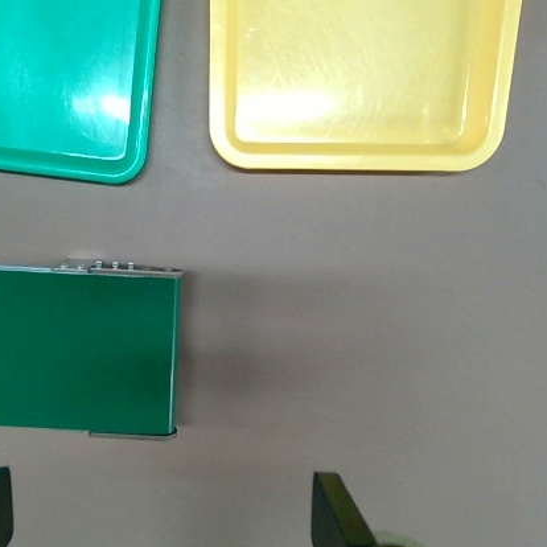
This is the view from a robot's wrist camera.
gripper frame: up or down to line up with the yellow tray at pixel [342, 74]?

up

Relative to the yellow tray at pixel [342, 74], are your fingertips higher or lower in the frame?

lower

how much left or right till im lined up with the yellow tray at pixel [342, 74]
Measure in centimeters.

14.6 cm to the right

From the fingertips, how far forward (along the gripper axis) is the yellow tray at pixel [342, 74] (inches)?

13.2 in

